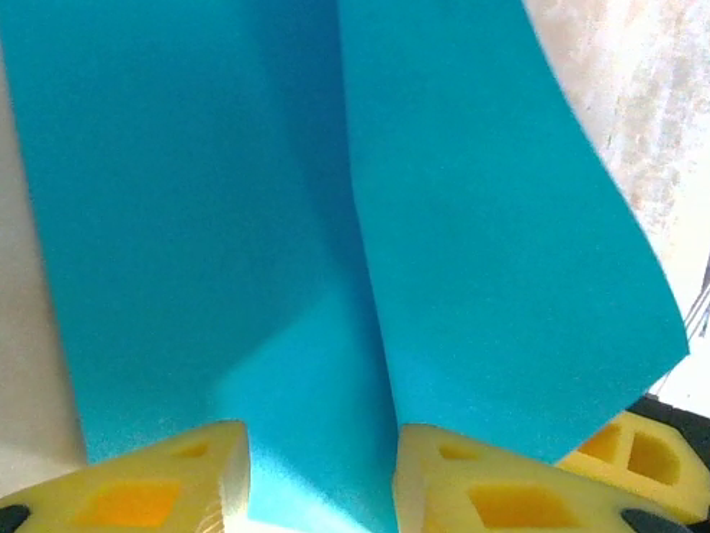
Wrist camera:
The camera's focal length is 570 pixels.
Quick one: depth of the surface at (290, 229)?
10.5 cm
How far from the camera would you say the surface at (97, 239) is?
7.7 cm
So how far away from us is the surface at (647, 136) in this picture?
27.5 cm
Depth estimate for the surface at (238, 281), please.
9.9 cm
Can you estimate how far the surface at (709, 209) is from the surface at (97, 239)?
50.2 cm
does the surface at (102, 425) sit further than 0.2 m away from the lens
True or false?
false
